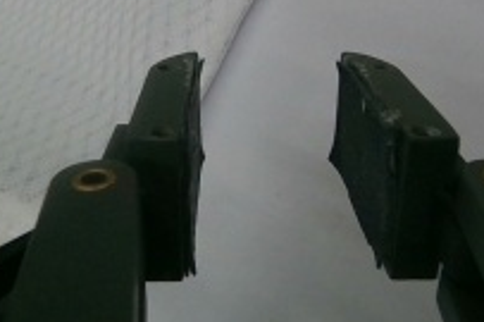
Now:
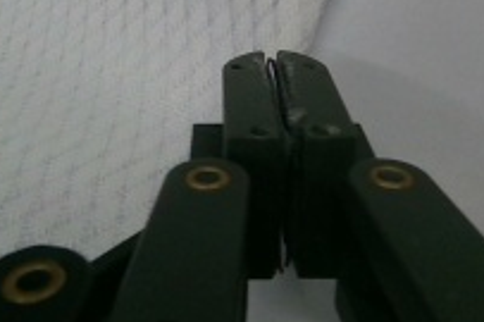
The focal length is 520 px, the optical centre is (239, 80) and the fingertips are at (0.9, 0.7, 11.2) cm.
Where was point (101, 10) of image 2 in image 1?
[88, 19]
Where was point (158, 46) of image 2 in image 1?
[126, 44]
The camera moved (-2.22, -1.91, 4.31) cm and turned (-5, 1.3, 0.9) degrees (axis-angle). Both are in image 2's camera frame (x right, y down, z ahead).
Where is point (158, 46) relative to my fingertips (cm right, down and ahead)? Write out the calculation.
Same point in image 1: (126, 44)
Lens distortion: small
With the camera's turn undone = (126, 44) rotated by (5, -1.3, -0.9) degrees = (111, 0)
Parallax in x = 111 - 158 = -47 px
Pixels from centre = 111 - 239 = -128 px
Depth = (focal length · move right - pixels from centre · move ahead) / parallax = (520 · (-2.22) - (-128) · 4.31) / (-47) = (-1154.4 - (-551.68)) / (-47) = -602.72 / (-47) = 12.8 cm
Right of the camera = (x - centre x) · depth / focal length = (158 - 239) · 12.8 / 520 = -2.0 cm
Down from the camera = (y - centre y) · depth / focal length = (46 - 80) · 12.8 / 520 = -0.8 cm
From the fingertips = (right, down, depth) - fingertips = (-2.0, -0.8, 12.8) - (0.9, 0.7, 11.2) = (-2.9, -1.5, 1.6) cm
Between the fingers? no
